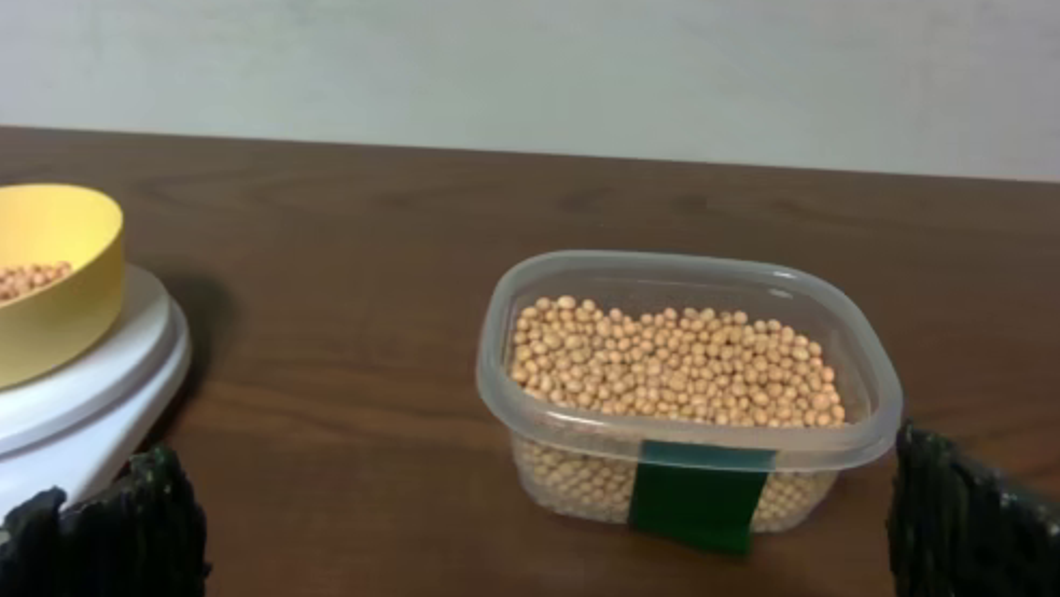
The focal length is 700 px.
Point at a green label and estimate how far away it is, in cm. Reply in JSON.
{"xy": [694, 498], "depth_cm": 26.0}
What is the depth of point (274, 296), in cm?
42.1
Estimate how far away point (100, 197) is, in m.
0.34
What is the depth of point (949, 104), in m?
0.58
